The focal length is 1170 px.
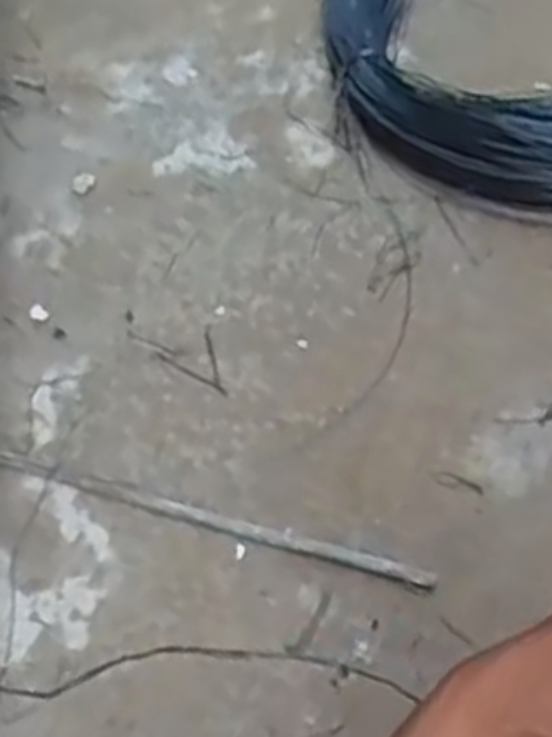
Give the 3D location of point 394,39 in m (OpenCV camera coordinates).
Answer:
(0.080, -0.221, 0.781)

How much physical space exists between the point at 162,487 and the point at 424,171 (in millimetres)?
253

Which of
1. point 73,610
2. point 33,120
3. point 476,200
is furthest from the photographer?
point 33,120

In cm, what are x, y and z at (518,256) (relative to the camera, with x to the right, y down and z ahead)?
(14.5, -6.7, 69.2)

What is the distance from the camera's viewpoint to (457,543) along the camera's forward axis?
0.605m

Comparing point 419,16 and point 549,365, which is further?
point 419,16

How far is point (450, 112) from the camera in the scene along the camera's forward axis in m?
0.687

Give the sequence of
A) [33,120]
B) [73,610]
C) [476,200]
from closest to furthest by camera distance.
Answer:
1. [73,610]
2. [476,200]
3. [33,120]

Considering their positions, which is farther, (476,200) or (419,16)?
(419,16)

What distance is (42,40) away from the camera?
80.9 cm

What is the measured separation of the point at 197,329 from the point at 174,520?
12.0cm

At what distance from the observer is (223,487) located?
0.635 meters

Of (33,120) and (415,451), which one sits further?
(33,120)

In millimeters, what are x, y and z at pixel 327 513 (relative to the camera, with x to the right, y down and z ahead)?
(27, 76, 617)

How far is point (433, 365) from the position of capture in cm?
65.8

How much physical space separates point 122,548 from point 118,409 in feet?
0.271

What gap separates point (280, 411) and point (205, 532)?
0.083m

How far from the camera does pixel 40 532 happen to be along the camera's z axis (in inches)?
24.63

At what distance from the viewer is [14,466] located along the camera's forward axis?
2.118 ft

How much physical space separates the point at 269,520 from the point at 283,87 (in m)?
0.313

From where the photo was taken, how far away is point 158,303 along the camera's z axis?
695 mm

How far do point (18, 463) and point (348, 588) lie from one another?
0.194 m

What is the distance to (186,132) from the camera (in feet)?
2.498
